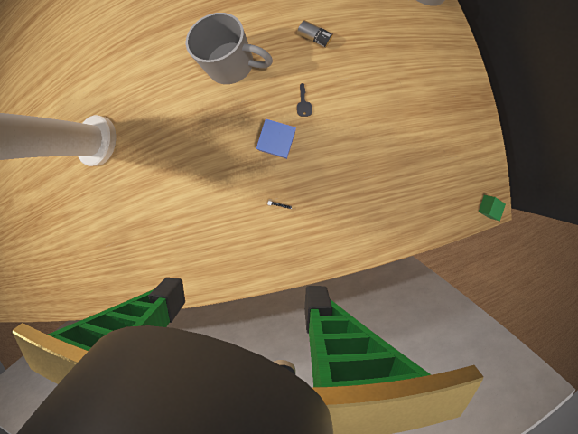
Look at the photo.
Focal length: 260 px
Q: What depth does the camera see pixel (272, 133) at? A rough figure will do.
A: About 0.34 meters.
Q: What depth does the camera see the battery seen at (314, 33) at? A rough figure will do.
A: About 0.32 meters.
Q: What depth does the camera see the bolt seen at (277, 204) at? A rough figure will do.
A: About 0.39 meters.
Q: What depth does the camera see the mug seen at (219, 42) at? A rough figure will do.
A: About 0.34 meters.
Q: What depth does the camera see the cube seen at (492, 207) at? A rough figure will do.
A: About 0.36 meters.
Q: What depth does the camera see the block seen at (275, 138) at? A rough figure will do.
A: About 0.34 meters.
